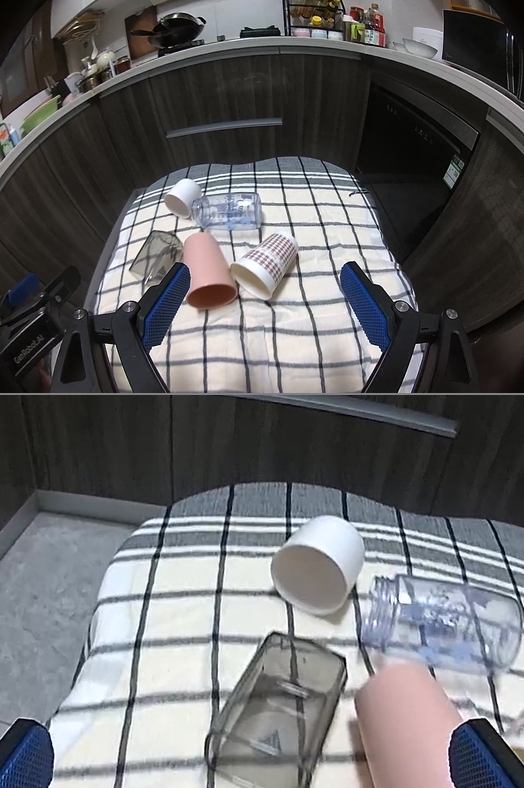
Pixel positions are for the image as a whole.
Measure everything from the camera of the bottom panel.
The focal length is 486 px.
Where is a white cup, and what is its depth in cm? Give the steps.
Pixel: (318, 564)
Endpoints: (297, 607), (338, 517)
Span in pixels = √((338 − 297)² + (607 − 517)²) = 99 px
Physical span ≈ 8.5 cm
Distance = focal length × physical span ÷ span in pixels = 486 × 8.5 ÷ 99 = 41.7 cm
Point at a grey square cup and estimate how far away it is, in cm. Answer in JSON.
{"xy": [279, 713], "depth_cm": 34.1}
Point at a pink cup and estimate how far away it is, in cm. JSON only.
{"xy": [410, 753], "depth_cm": 26.2}
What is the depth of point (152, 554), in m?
0.458
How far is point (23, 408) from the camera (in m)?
1.045
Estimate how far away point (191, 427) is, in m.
1.018
